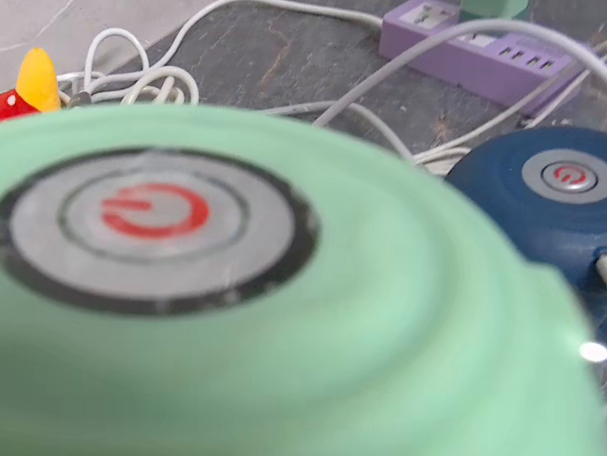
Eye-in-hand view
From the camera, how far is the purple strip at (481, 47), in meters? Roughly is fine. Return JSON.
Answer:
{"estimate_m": 0.47}
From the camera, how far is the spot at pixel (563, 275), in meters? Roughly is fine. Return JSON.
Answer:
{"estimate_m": 0.22}
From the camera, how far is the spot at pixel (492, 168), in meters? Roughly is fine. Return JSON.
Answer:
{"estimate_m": 0.24}
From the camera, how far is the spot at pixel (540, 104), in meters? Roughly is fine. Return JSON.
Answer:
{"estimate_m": 0.46}
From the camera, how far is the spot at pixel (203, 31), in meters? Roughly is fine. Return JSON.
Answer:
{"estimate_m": 0.60}
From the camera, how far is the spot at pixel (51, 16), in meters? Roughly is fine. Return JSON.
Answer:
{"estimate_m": 0.52}
